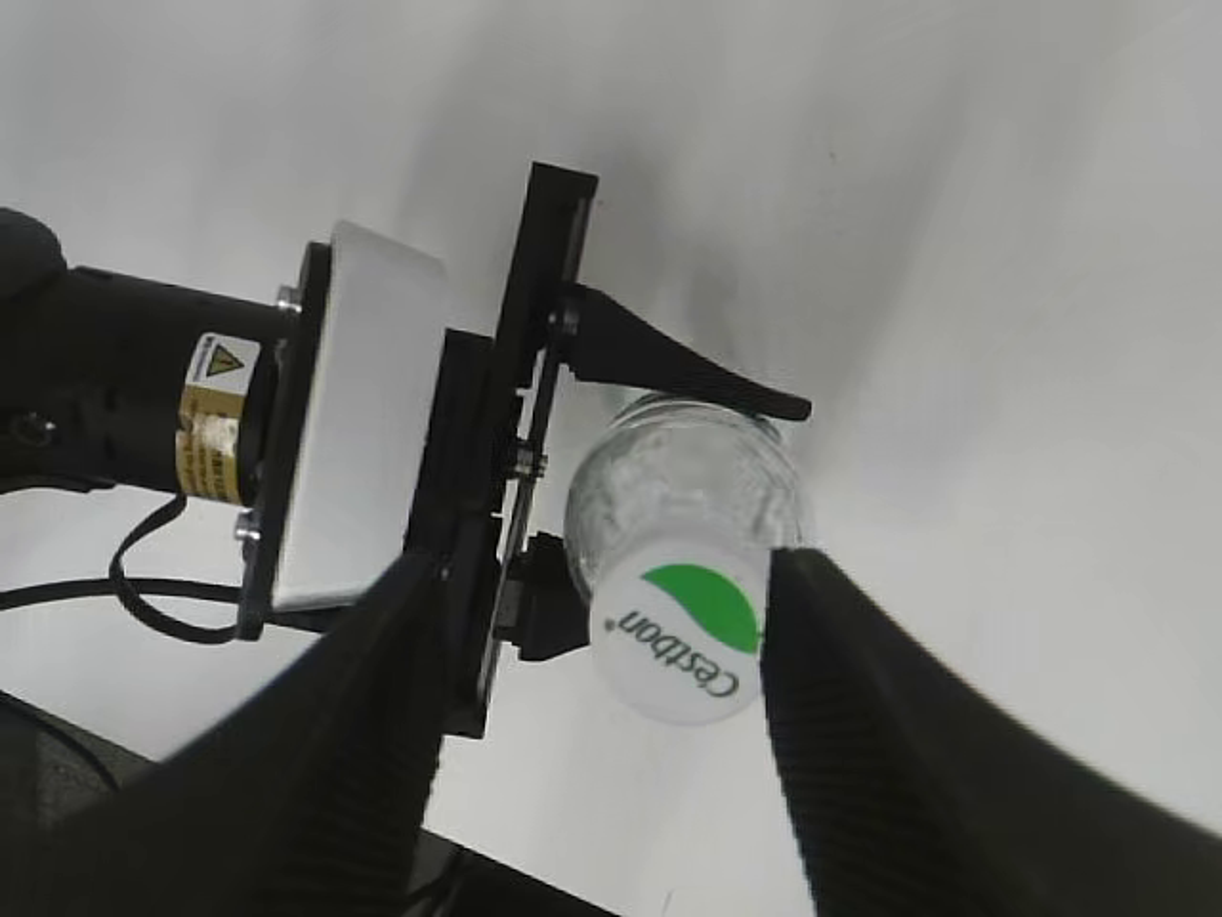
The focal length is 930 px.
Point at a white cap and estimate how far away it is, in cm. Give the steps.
Pixel: (676, 610)
Edges: (669, 720), (682, 539)
Apparent span = √((682 - 669)² + (720 - 539)²) = 181 px
Real span ≈ 3.1 cm
Depth = focal length × real span / apparent span = 930 × 3.1 / 181 = 15.9 cm
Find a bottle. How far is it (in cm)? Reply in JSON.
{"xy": [684, 495], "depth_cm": 21.3}
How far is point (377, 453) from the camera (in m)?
0.189
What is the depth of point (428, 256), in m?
0.195
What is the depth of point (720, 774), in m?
0.363
